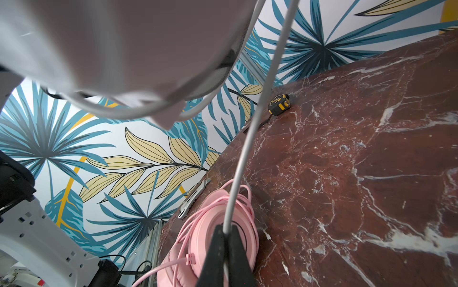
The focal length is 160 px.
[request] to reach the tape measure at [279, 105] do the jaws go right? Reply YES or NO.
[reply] YES
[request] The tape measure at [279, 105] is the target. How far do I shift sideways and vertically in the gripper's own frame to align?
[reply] Move 16.3 cm right and 3.8 cm down.
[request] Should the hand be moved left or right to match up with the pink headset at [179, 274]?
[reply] Hmm, left.
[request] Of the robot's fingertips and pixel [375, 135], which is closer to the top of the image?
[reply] Pixel [375, 135] is nearer the top of the image than the robot's fingertips.
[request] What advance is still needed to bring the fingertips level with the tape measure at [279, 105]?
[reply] 39.8 cm.
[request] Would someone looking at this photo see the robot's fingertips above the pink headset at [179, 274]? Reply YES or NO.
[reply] YES.
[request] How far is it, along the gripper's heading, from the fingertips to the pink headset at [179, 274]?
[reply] Approximately 5.1 cm.
